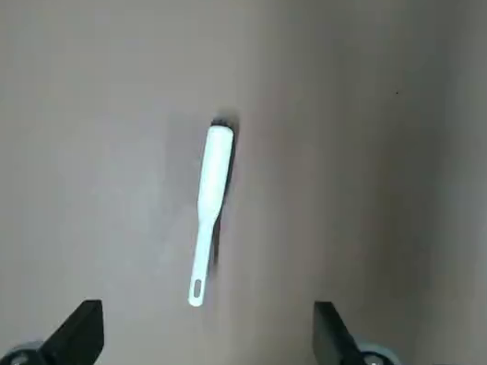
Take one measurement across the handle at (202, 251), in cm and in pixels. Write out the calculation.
Actual span ≈ 12.9 cm
Opposite edges: (194, 306), (207, 222)
Apparent span = √((207 − 194)² + (306 − 222)²) = 85 px
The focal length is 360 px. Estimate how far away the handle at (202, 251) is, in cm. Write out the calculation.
Depth = focal length × actual span / apparent span = 360 × 12.9 / 85 = 54.6 cm
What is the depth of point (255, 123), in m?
0.58
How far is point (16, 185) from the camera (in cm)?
59.4
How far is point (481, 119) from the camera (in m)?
0.59
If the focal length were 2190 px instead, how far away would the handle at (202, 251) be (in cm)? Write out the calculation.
Depth = focal length × actual span / apparent span = 2190 × 12.9 / 85 = 332.4 cm
